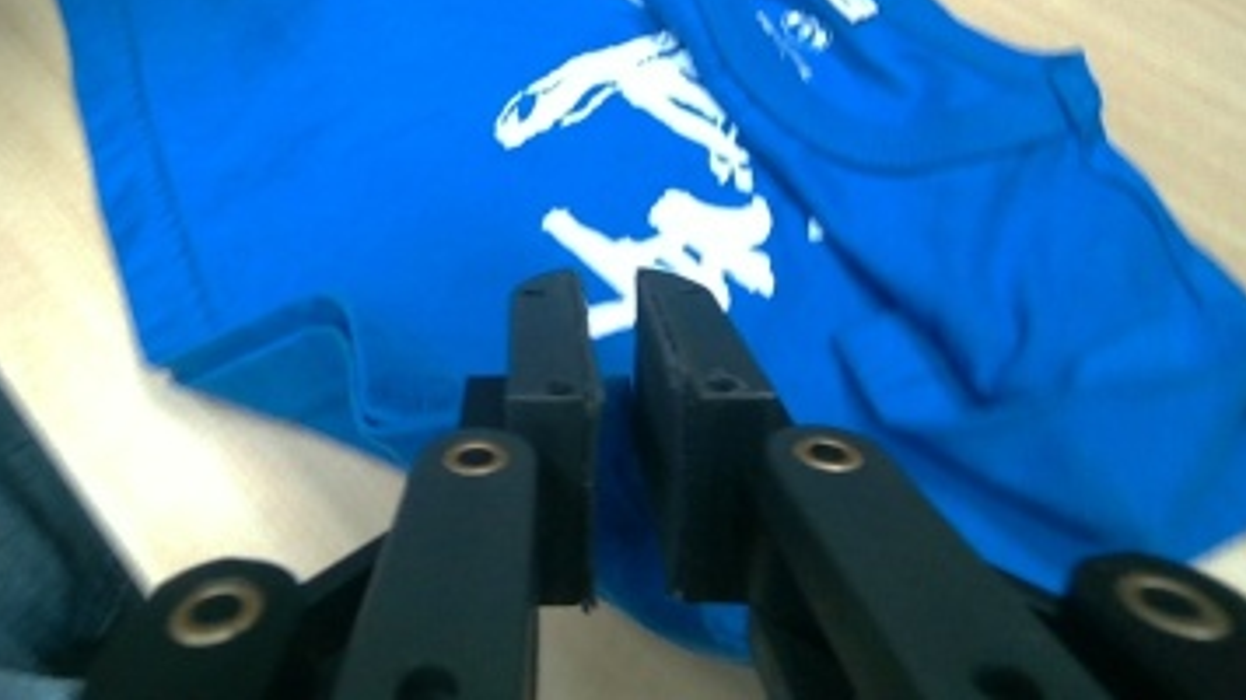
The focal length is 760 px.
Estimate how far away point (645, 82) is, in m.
0.225
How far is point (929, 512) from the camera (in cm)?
6.0
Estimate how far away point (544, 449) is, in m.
0.077
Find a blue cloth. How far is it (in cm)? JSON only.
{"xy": [407, 113], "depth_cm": 22.0}
